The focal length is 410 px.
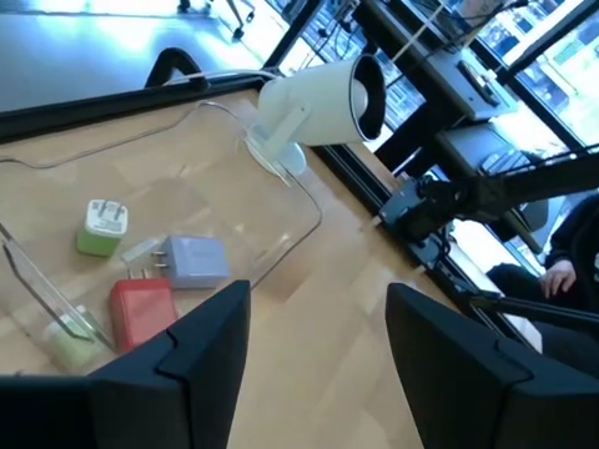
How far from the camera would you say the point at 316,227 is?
1.902 ft

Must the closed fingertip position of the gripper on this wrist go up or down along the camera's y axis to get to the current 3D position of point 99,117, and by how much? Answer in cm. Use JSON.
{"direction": "up", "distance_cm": 13.9}

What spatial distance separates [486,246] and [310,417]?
645 mm

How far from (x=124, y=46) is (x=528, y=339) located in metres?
2.10

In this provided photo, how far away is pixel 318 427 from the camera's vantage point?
394 millimetres

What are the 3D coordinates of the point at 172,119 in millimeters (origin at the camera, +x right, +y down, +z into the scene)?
(-167, -139, 524)

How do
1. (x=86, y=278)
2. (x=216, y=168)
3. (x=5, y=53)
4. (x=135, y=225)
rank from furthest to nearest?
(x=5, y=53)
(x=216, y=168)
(x=135, y=225)
(x=86, y=278)

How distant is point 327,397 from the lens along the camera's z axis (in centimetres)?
42.1

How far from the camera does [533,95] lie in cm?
301.4

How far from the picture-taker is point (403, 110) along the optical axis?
105.0 cm

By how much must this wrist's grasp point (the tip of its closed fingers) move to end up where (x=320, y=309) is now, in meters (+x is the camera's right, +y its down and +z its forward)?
(0.019, 0.083, 0.377)

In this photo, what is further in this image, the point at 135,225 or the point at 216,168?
the point at 216,168

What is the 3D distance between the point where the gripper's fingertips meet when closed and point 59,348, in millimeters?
270

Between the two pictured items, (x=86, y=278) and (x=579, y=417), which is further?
(x=86, y=278)

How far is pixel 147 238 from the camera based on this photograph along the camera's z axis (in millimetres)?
397

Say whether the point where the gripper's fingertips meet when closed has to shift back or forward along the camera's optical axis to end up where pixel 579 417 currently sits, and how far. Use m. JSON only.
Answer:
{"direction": "back", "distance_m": 0.063}

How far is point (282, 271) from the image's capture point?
1.600ft

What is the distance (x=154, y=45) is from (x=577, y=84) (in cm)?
279.6

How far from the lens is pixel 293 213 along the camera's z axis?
0.57m

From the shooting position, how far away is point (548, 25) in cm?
282.2

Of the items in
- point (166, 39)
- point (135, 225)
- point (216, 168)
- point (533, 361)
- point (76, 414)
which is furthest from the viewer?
point (166, 39)

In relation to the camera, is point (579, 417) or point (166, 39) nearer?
point (579, 417)

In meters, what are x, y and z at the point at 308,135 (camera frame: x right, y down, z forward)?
(0.012, -0.119, 0.541)

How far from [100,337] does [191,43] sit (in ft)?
7.98

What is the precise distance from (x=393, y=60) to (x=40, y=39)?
153.4 cm

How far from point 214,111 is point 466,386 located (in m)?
0.58

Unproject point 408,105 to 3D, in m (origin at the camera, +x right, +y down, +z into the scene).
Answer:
(0.272, -0.299, 1.030)
